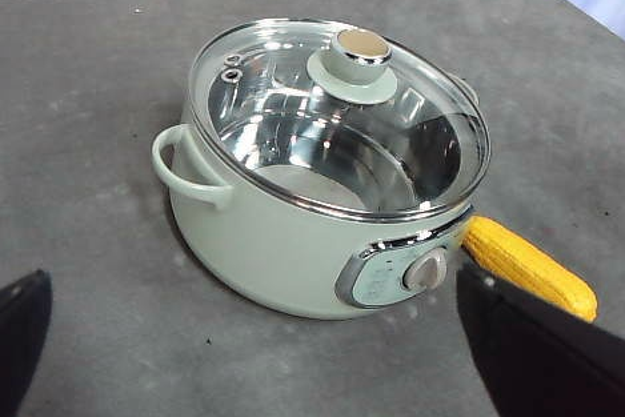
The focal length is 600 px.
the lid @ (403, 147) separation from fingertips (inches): 18
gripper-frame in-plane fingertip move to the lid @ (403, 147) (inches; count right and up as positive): (5, -4)
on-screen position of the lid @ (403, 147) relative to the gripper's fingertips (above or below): above
